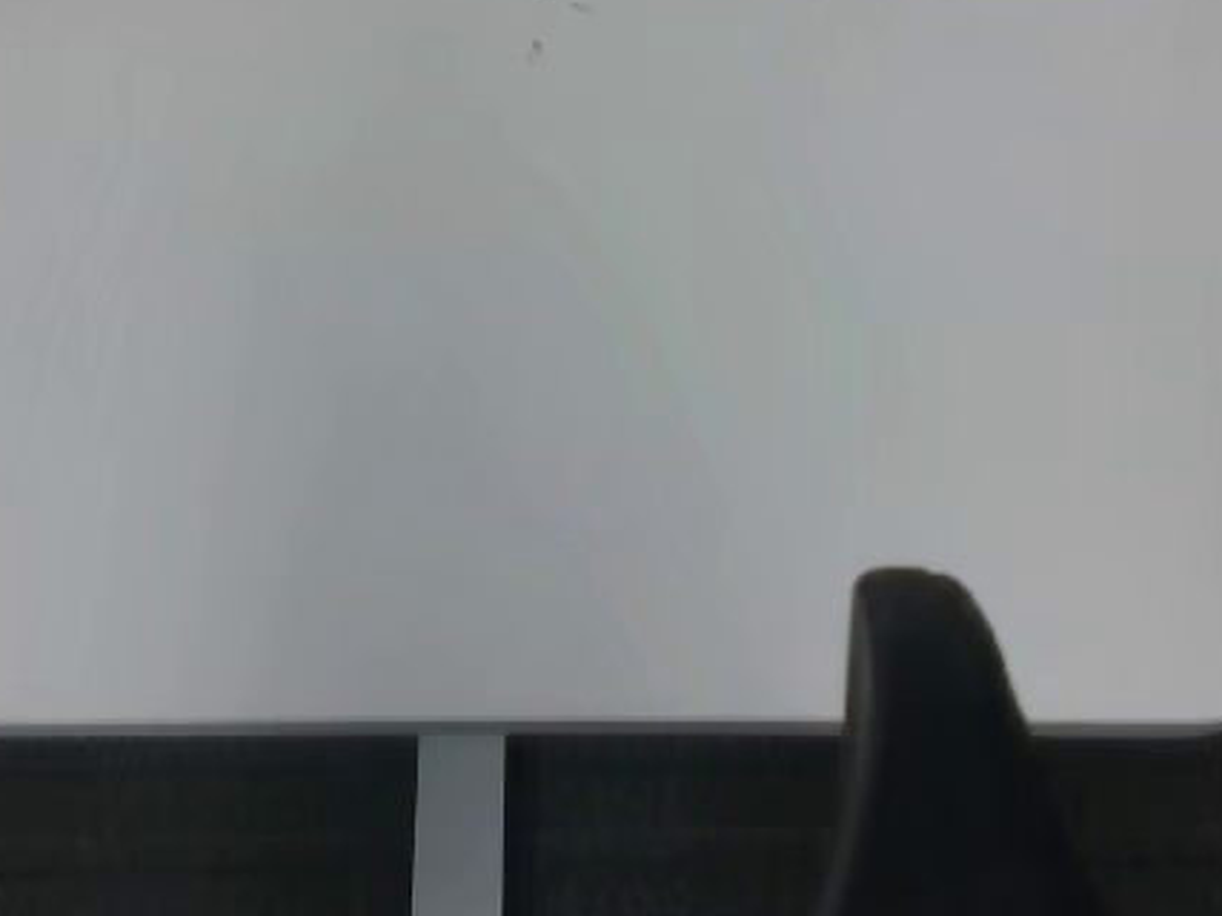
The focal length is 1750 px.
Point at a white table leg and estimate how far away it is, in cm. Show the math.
Position in the image: (445, 871)
Edges: (417, 849), (502, 851)
Span in pixels = √((502 - 417)² + (851 - 849)²) = 85 px
True span ≈ 6.2 cm
Depth = focal length · true span / span in pixels = 1750 · 6.2 / 85 = 127.6 cm
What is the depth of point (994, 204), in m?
0.541
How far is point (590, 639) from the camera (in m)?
0.490
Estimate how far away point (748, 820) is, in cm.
129.5
